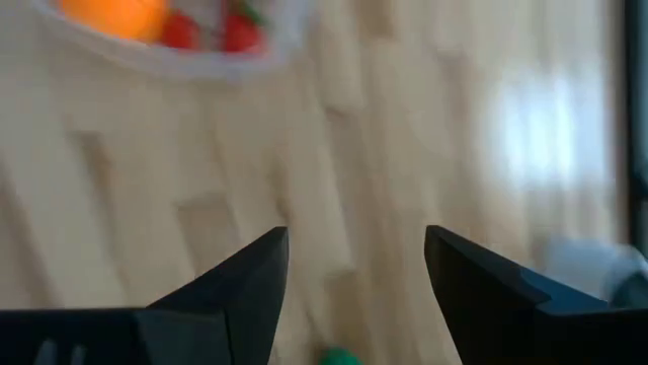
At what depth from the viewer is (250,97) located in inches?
10.15

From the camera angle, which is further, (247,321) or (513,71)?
(513,71)

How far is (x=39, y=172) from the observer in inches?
8.42

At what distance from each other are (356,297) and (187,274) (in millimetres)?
156

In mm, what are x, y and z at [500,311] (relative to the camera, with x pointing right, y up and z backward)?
(35, -26, -67)

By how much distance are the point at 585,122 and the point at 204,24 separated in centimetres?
45.2

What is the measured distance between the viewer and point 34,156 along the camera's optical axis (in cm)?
21.2

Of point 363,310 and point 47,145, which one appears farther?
point 363,310

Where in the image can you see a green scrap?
[336,356]

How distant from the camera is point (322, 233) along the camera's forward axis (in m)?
0.297

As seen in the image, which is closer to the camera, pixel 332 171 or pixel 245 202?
pixel 245 202

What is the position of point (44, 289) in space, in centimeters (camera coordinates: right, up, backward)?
(-19.7, -7.2, -22.3)

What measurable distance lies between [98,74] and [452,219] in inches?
13.17

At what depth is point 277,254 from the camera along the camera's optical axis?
86 millimetres

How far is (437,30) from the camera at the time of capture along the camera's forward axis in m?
0.314

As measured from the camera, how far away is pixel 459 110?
0.336m

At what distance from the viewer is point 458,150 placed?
343mm

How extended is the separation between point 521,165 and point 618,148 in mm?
184
